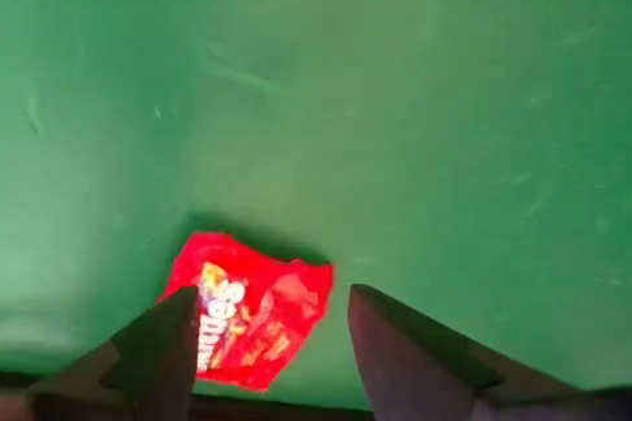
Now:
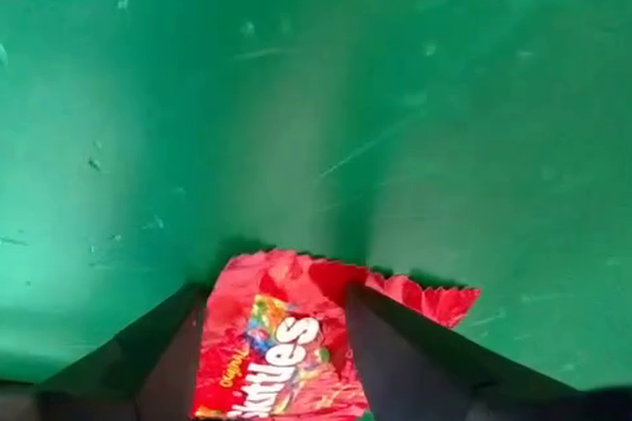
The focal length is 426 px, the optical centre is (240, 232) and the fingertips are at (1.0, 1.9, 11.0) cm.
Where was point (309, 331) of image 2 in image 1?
[238, 294]
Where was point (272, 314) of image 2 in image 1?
[215, 278]
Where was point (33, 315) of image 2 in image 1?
[44, 303]
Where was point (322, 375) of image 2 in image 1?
[247, 333]
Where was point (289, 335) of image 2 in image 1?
[225, 295]
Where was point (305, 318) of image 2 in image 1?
[236, 284]
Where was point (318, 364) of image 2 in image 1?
[244, 321]
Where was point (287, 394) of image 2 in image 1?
[221, 346]
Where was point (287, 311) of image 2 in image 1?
[224, 277]
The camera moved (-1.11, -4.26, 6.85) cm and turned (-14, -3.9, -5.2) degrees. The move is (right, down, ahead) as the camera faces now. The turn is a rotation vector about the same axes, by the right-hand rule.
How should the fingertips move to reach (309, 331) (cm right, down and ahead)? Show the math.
Same point in image 1: (238, 294)
Lens distortion: small
Without the rotation = (238, 294) rotated by (14, 3.9, 5.2) degrees = (266, 190)
Parallax in y = 190 - 331 = -141 px
Pixels from centre = 190 - 232 = -42 px
Depth = (focal length * move down - pixels from centre * move ahead) / parallax = (426 * (-4.26) - (-42) * 6.85) / (-141) = (-1814.76 - (-287.7)) / (-141) = -1527.06 / (-141) = 10.8 cm
Right of the camera = (x - centre x) * depth / focal length = (309 - 240) * 10.8 / 426 = 1.7 cm
Down from the camera = (y - centre y) * depth / focal length = (331 - 232) * 10.8 / 426 = 2.5 cm
From the fingertips = (right, down, depth) - fingertips = (1.7, 2.5, 10.8) - (1.0, 1.9, 11.0) = (0.7, 0.6, -0.2) cm
Between the fingers? yes
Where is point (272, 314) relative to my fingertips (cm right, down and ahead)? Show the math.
Same point in image 1: (215, 278)
Lens distortion: small
Without the rotation = (215, 278) rotated by (14, 3.9, 5.2) degrees = (245, 172)
Parallax in y = 172 - 314 = -142 px
Pixels from centre = 172 - 232 = -60 px
Depth = (focal length * move down - pixels from centre * move ahead) / parallax = (426 * (-4.26) - (-60) * 6.85) / (-142) = (-1814.76 - (-411)) / (-142) = -1403.76 / (-142) = 9.9 cm
Right of the camera = (x - centre x) * depth / focal length = (272 - 240) * 9.9 / 426 = 0.7 cm
Down from the camera = (y - centre y) * depth / focal length = (314 - 232) * 9.9 / 426 = 1.9 cm
From the fingertips = (right, down, depth) - fingertips = (0.7, 1.9, 9.9) - (1.0, 1.9, 11.0) = (-0.3, 0.0, -1.1) cm
Between the fingers? yes
